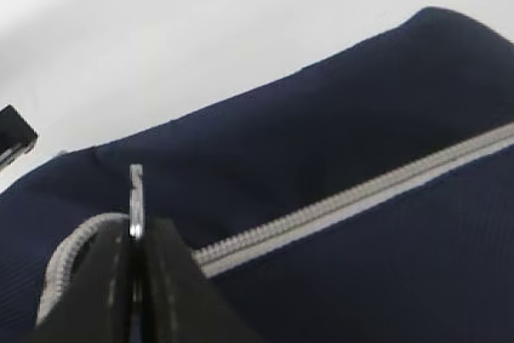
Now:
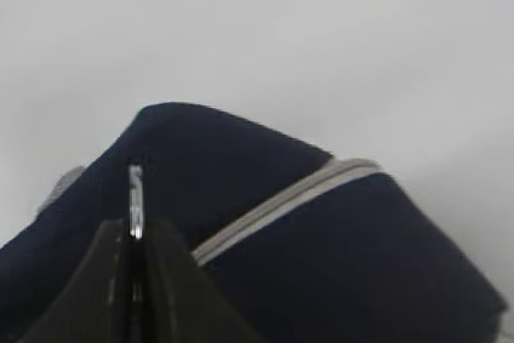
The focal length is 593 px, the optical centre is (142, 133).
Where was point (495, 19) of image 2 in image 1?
out of view
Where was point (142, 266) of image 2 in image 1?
on the gripper
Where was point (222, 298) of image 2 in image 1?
on the gripper
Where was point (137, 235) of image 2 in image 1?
on the gripper
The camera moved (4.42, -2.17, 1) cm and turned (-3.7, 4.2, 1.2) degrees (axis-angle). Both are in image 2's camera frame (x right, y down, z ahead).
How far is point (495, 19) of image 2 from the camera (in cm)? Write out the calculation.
Match in image 1: out of view, so can't triangulate
Depth ≈ 39.4 cm
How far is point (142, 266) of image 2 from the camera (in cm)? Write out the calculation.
Match in image 1: it moves with the camera, so can't triangulate
Depth ≈ 10.1 cm
